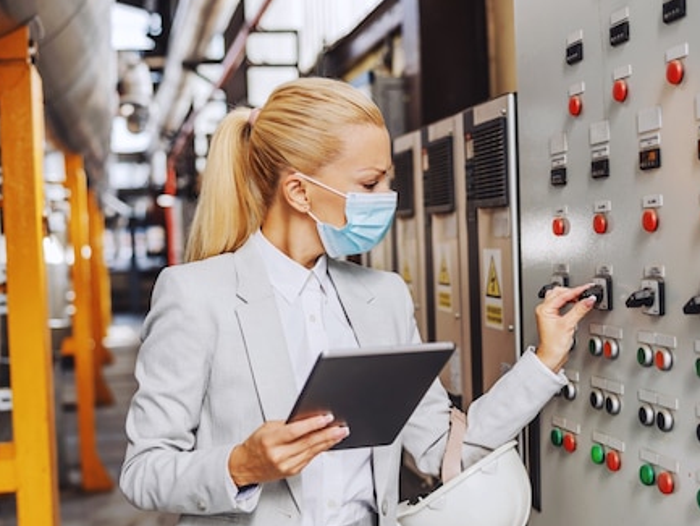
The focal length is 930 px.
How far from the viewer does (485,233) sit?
9.55ft

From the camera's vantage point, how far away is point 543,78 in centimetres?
244

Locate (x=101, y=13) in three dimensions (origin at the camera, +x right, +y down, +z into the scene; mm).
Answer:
(-994, -995, 3679)

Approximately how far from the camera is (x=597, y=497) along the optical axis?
7.42 feet

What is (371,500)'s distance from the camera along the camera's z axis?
1.77 meters

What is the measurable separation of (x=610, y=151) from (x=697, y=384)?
569 mm

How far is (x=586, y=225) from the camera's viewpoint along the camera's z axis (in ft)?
7.40

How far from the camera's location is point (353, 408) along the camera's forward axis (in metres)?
1.47

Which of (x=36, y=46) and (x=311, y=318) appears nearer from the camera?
(x=311, y=318)

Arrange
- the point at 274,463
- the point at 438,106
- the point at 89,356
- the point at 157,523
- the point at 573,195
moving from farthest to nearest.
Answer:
the point at 89,356
the point at 157,523
the point at 438,106
the point at 573,195
the point at 274,463

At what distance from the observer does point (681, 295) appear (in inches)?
74.7

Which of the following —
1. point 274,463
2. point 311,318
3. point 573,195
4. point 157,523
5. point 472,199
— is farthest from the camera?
point 157,523

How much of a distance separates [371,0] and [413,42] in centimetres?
141

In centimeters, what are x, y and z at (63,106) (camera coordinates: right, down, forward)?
(-152, -83, 487)

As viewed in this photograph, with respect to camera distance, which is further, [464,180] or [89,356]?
[89,356]

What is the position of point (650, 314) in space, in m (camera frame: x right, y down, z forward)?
(0.63, 0.11, 1.99)

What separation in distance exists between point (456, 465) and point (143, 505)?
67 centimetres

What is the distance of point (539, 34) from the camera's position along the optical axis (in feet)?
8.07

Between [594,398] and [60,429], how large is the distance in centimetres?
532

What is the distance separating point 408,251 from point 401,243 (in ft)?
0.30

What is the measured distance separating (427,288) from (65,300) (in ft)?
26.7

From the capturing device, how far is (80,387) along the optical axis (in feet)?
23.1

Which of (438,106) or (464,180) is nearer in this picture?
(464,180)
